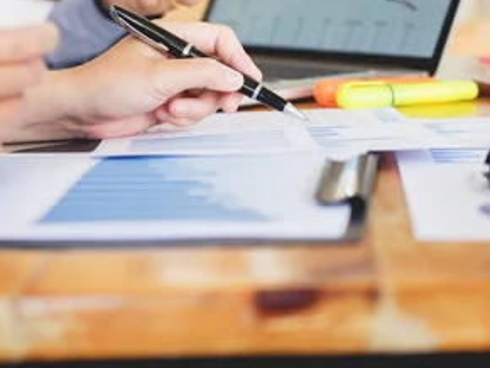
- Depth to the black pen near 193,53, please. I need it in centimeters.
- It's roughly 92.4 cm from the lens.
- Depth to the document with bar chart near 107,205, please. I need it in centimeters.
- It's roughly 75.5 cm from the lens.
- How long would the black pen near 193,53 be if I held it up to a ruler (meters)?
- It measures roughly 0.137 m.
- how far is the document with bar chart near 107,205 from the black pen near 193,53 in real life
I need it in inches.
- Just about 7.4 in.
